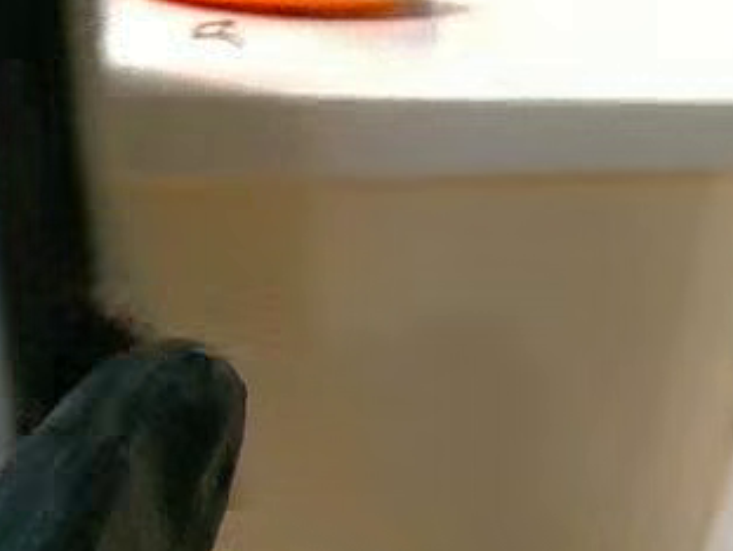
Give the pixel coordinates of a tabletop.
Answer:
[623, 52]

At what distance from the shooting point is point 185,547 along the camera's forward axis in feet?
0.290

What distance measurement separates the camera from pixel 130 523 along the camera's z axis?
7.4cm

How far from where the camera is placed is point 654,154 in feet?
1.495

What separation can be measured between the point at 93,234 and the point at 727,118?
0.372 metres

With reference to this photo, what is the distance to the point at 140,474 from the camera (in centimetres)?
7.6

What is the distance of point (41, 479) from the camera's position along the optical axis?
7.0 centimetres

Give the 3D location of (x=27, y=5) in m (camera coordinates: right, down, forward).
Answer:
(-0.055, -0.044, 0.159)

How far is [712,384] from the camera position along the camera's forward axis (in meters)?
0.562

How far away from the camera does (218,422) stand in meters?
0.096

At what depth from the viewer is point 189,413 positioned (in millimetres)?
90

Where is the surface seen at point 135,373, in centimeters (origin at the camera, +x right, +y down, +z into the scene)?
(-2.1, 0.9, 8.8)
